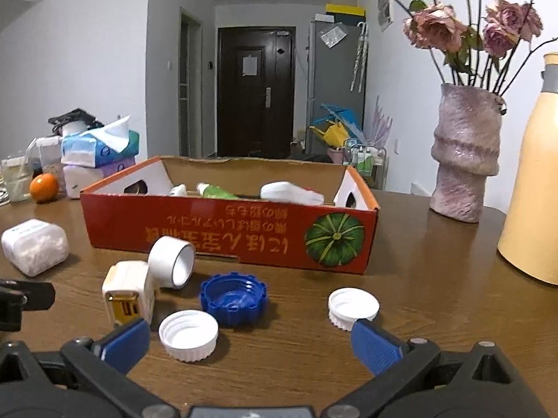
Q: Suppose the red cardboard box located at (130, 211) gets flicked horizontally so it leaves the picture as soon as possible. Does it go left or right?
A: left
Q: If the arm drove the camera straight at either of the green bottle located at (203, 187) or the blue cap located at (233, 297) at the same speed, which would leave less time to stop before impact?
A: the blue cap
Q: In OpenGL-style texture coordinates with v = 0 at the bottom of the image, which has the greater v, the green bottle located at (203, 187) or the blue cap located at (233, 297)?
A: the green bottle
